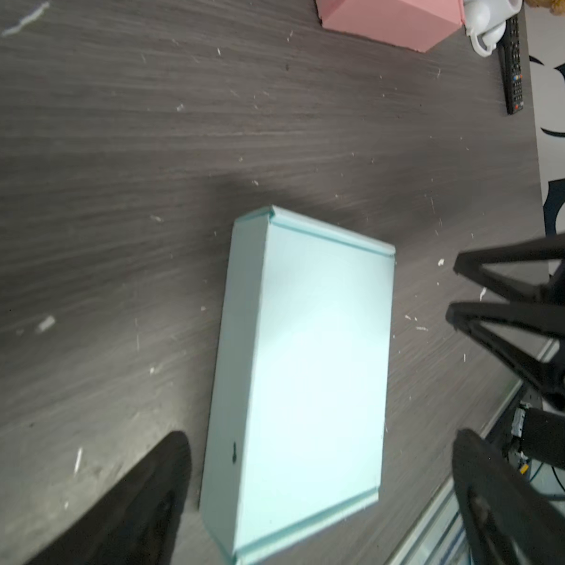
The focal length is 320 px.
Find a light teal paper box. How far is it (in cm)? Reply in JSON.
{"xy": [292, 472], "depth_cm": 15.4}
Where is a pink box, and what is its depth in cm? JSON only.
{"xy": [411, 24], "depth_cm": 26.4}
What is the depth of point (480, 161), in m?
0.407
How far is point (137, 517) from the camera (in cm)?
7.1
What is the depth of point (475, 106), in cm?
40.1
